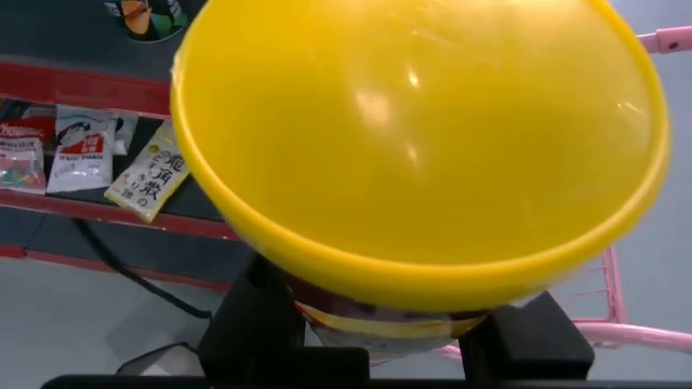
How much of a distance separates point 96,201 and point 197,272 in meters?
0.404

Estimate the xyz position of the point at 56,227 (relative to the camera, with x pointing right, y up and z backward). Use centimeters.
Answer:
(-92.5, -9.8, -113.6)

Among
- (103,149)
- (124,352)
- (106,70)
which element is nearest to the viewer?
(106,70)

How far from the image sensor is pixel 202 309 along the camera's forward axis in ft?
3.682

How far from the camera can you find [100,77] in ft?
1.156

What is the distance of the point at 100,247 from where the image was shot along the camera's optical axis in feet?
3.610

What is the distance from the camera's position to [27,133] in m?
0.767

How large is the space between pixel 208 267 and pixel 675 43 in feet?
3.716

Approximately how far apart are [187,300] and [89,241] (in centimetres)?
35.6

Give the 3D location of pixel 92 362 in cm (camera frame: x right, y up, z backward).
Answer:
(-75.8, -49.8, -106.6)

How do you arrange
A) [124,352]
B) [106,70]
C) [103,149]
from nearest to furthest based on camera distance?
[106,70] < [103,149] < [124,352]

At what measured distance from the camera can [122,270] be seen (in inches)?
43.02

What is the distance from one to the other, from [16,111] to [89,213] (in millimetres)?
316

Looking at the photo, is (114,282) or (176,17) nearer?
(176,17)

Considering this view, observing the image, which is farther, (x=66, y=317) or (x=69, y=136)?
(x=66, y=317)

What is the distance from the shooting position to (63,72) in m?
0.355

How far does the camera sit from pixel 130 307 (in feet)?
3.686

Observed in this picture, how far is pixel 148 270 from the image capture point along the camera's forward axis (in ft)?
3.552

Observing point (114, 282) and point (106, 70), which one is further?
point (114, 282)

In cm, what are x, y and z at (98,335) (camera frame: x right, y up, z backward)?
(-75.9, -42.8, -109.4)

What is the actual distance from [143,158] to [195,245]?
0.418 metres

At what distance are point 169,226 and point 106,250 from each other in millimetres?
533

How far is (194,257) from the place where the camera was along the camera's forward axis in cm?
109.4
